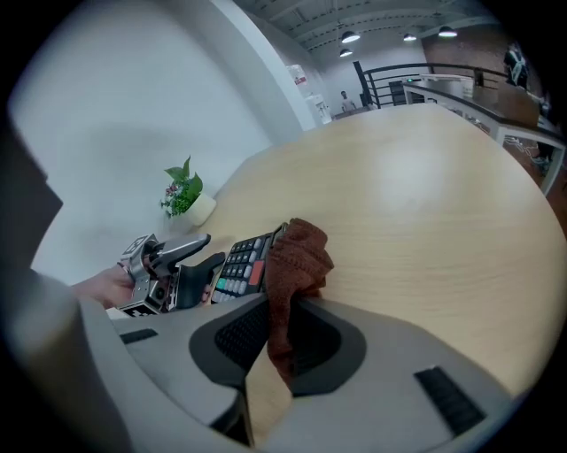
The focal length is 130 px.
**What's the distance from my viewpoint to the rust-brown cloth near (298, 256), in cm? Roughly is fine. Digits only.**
10

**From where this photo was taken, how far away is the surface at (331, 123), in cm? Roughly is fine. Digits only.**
46

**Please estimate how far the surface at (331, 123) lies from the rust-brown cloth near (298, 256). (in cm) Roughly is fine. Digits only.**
60

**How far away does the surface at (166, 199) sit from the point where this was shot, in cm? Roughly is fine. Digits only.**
37

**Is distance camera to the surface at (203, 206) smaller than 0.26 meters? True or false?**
false

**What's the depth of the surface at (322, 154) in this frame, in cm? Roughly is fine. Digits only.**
33

